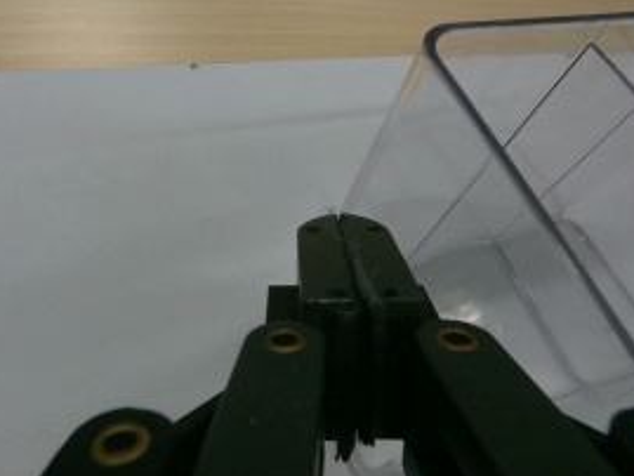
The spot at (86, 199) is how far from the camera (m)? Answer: about 0.162 meters
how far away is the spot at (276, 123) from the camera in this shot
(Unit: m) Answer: about 0.201 meters
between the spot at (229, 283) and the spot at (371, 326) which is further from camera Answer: the spot at (229, 283)
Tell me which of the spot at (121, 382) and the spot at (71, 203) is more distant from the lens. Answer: the spot at (71, 203)
